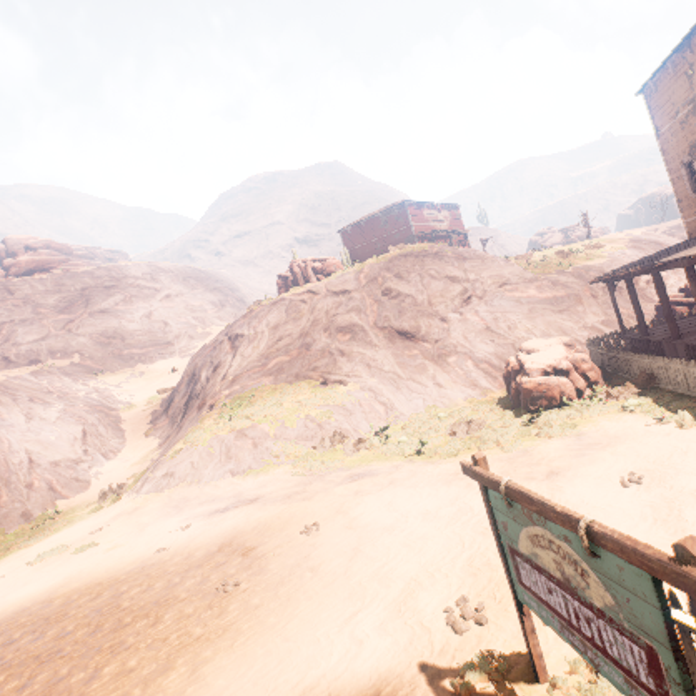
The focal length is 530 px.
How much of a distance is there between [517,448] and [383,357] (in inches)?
464

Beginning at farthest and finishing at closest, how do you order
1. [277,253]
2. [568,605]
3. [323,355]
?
1. [277,253]
2. [323,355]
3. [568,605]

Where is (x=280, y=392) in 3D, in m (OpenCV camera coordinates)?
(-2.95, 1.87, 24.83)

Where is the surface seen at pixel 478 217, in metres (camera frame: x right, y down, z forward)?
(19.54, -19.55, 76.10)

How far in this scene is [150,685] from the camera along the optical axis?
8351 millimetres

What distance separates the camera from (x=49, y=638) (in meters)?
11.3

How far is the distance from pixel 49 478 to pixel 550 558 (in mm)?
27252

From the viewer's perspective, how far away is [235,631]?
358 inches

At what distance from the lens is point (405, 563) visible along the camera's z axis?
31.2ft

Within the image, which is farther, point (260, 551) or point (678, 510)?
point (260, 551)

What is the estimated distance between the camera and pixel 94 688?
8807 millimetres

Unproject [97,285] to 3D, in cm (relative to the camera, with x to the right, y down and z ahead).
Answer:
(-2703, -714, 6013)

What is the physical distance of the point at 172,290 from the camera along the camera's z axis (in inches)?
2464

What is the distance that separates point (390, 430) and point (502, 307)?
10047 mm

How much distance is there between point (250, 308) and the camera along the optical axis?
1374 inches

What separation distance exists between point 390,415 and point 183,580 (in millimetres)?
11748

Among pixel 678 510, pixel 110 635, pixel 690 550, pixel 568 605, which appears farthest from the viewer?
pixel 110 635

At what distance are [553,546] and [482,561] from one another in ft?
15.8

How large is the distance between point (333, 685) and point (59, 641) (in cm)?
678

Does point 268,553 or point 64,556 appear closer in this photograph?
point 268,553

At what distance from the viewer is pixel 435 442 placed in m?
17.3

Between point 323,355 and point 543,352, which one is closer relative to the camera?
point 543,352

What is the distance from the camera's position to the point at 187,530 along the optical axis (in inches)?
634
